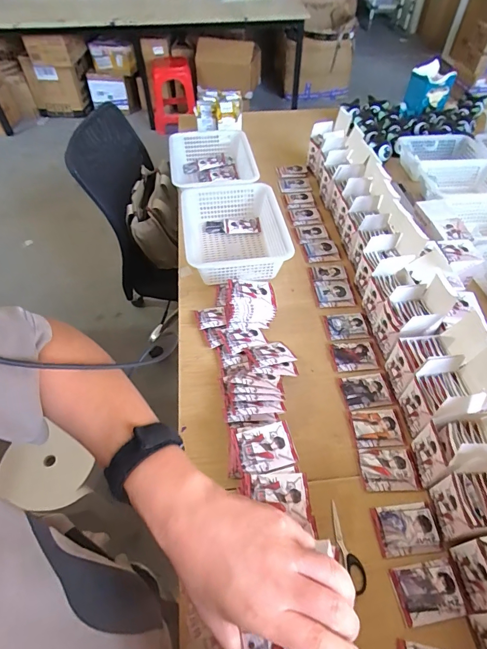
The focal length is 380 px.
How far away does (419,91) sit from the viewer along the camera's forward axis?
1632mm

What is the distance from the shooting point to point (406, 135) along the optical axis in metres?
1.48

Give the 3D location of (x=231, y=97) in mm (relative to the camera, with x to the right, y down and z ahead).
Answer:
(-51, -908, 1528)

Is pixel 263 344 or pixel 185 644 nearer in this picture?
pixel 185 644

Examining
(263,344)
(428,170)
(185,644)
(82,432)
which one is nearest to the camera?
(82,432)

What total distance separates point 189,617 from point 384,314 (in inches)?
25.60

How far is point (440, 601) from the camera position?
21.70 inches

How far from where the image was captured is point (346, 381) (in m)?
0.81

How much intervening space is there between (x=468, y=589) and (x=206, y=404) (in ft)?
1.71

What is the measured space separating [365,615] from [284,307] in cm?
63.0

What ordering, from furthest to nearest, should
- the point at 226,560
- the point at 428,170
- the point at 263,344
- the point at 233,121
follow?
the point at 233,121, the point at 428,170, the point at 263,344, the point at 226,560

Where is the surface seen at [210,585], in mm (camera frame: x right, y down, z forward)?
(-23, 180, 258)

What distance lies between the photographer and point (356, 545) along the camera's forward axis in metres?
0.61

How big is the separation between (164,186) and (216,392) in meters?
0.99

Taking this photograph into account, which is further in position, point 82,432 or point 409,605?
point 409,605

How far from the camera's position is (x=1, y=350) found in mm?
307

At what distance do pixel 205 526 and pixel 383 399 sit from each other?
58.7 centimetres

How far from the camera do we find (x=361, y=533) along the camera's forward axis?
24.59 inches

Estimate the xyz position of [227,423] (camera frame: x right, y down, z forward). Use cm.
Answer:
(-3.0, 18.5, 70.8)

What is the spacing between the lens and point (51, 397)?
1.062 feet

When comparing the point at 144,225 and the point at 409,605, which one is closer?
the point at 409,605

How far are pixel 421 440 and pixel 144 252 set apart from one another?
3.591 ft

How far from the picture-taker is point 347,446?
71.7 centimetres
